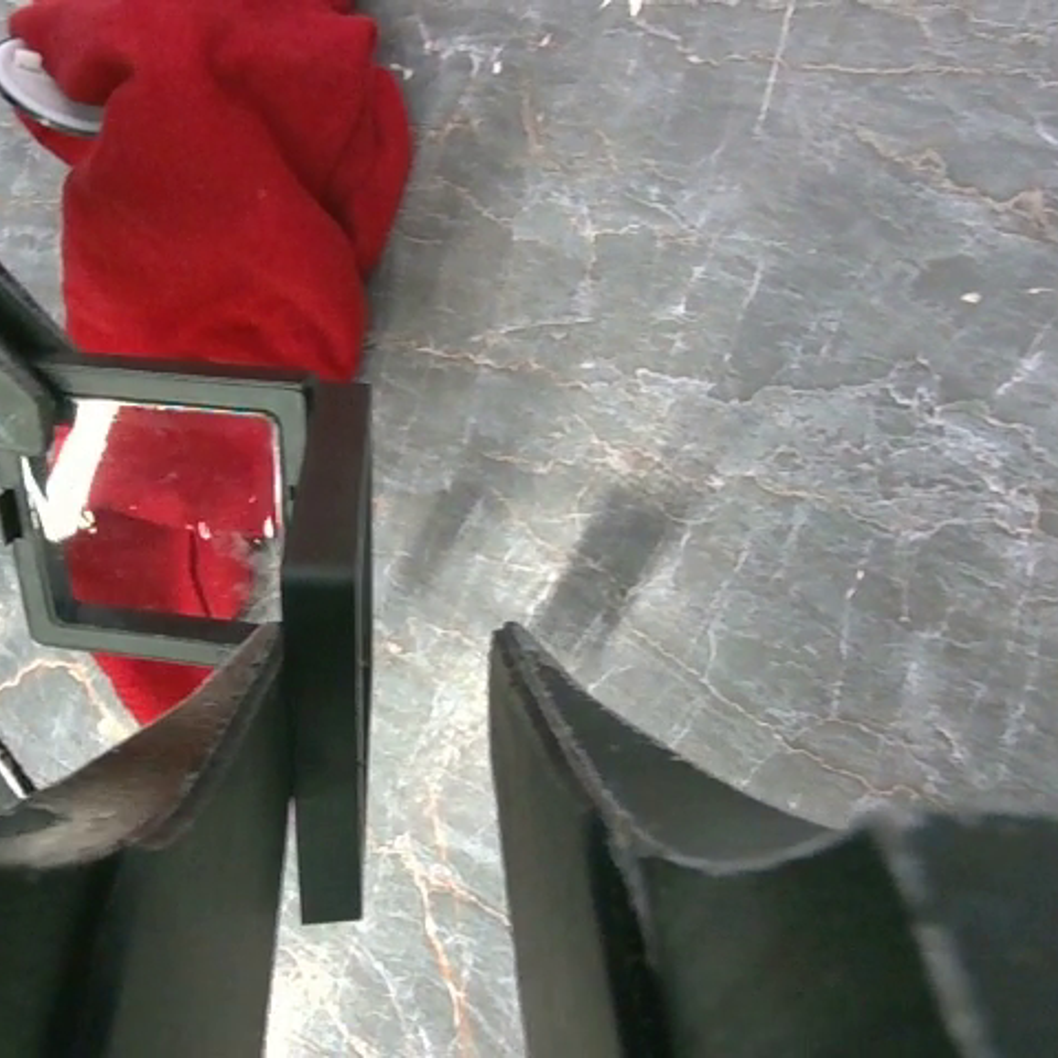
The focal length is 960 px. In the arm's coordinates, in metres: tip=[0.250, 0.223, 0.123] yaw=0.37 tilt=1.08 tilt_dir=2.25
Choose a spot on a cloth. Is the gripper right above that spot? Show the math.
Cloth: pixel (234, 181)
Spot straight below the gripper: (618, 639)
Gap right in the image ≈ -0.074 m
Gap up in the image ≈ 0.114 m
Image right, in the arm's axes = (cos(yaw), sin(yaw)) = (cos(0.37), sin(0.37)) = (0.932, 0.362)
Image up, in the arm's axes = (-sin(yaw), cos(yaw)) = (-0.362, 0.932)
Move = gap right × image right + gap up × image up = -0.074 × (0.932, 0.362) + 0.114 × (-0.362, 0.932) = (-0.110, 0.079) m
Goal = tip + move = (0.250, 0.223) + (-0.110, 0.079) = (0.140, 0.302) m
Distance to move = √((-0.110)² + 0.079²) = 0.135 m
Lined up (within 0.02 m)? 0.135 ≥ 0.02, so no
